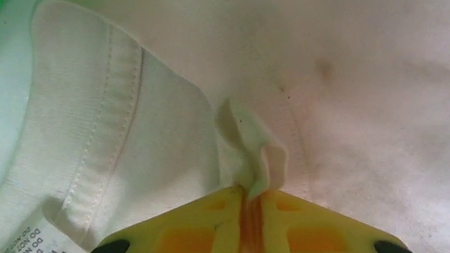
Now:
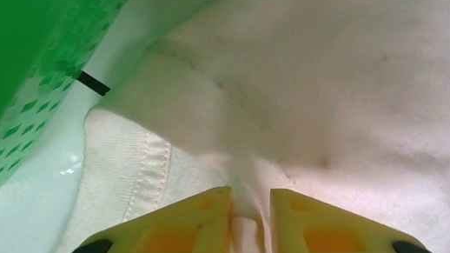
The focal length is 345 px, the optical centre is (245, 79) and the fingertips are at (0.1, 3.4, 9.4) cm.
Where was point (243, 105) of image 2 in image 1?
[230, 4]
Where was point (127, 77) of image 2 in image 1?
out of view
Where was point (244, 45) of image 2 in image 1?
out of view
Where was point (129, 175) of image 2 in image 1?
[89, 96]
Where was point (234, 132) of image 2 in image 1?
[218, 35]
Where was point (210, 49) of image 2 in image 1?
out of view
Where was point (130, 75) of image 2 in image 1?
out of view
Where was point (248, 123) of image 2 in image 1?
[235, 26]
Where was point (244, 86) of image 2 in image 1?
out of view
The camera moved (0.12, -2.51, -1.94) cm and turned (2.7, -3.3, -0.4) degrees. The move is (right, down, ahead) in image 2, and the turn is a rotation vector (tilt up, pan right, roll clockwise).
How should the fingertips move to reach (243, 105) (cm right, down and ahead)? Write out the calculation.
In image 1: (230, 4)
Lens distortion: small
Corrected for the turn = (230, 4) rotated by (-2.7, 3.3, 0.4) degrees = (250, 21)
Parallax in y = 21 - 105 = -84 px
Pixels from centre = 21 - 79 = -58 px
Depth = (focal length × move down - pixels from centre × move ahead) / parallax = (345 × (-2.51) - (-58) × (-1.94)) / (-84) = (-865.95 - 112.52) / (-84) = -978.47 / (-84) = 11.6 cm
Right of the camera = (x - centre x) × depth / focal length = (243 - 245) × 11.6 / 345 = -0.1 cm
Down from the camera = (y - centre y) × depth / focal length = (105 - 79) × 11.6 / 345 = 0.9 cm
Offset = (right, down, depth) - fingertips = (-0.1, 0.9, 11.6) - (0.1, 3.4, 9.4) = (-0.2, -2.5, 2.2) cm
Between the fingers? no
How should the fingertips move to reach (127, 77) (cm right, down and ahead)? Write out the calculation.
In image 1: out of view, so can't triangulate
Depth ≈ 11.6 cm
Right of the camera = (x - centre x) × depth / focal length = (127 - 245) × 11.6 / 345 = -4.0 cm
Down from the camera = (y - centre y) × depth / focal length = (77 - 79) × 11.6 / 345 = -0.1 cm
Offset = (right, down, depth) - fingertips = (-4.0, -0.1, 11.6) - (0.1, 3.4, 9.4) = (-4.1, -3.5, 2.2) cm
Between the fingers? no
